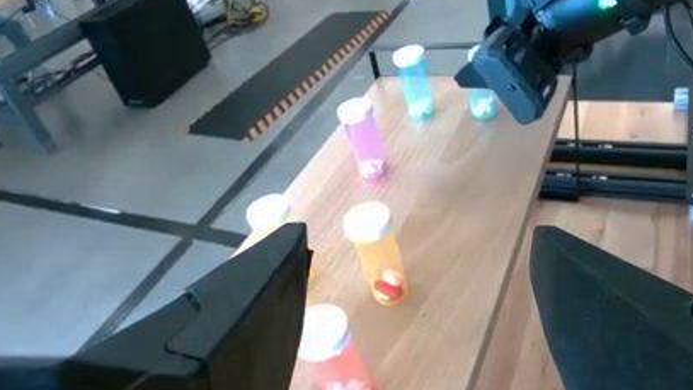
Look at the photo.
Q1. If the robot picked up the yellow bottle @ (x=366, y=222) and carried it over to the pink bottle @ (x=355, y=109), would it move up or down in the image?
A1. Up.

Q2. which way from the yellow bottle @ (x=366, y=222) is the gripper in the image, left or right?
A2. Right.

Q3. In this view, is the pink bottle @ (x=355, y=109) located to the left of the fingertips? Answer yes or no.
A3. Yes.

